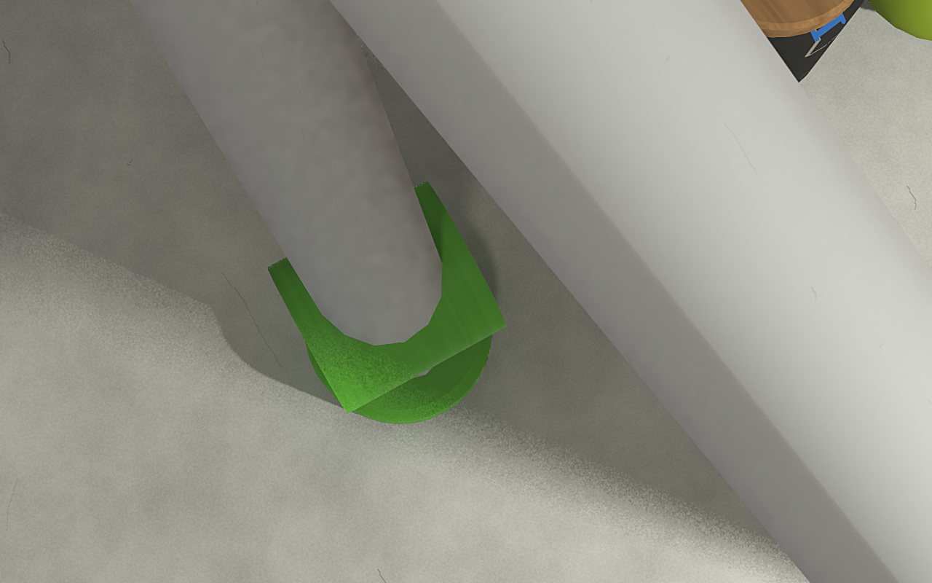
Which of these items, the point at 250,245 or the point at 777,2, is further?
the point at 250,245

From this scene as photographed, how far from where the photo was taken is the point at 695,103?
27.9 centimetres

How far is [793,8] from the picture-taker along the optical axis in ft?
2.498

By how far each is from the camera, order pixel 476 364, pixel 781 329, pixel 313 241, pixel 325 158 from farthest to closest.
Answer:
pixel 476 364 → pixel 313 241 → pixel 325 158 → pixel 781 329

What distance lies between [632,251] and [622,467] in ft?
1.958

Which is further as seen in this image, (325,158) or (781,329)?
(325,158)

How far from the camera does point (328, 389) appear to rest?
2.790ft

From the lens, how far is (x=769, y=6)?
2.498 feet

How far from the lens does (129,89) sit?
893 mm

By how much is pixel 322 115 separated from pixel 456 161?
0.378m

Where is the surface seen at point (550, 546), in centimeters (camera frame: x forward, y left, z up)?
(87.6, -3.2, -9.7)

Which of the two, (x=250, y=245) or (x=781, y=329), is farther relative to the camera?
(x=250, y=245)

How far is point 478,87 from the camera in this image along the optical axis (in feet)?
0.902

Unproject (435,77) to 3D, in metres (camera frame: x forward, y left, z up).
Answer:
(0.276, 0.004, 0.026)

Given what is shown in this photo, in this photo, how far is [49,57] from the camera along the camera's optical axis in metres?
0.894

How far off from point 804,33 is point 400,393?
200 millimetres

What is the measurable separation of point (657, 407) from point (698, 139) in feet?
1.985

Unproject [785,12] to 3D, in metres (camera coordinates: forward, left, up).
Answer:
(0.761, -0.106, 0.092)

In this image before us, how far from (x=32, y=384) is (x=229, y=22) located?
0.459m

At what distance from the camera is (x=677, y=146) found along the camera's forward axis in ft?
0.918

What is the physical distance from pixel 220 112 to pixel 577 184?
232mm

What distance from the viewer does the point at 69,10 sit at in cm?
89.6

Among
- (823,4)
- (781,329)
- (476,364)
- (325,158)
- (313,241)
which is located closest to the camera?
(781,329)
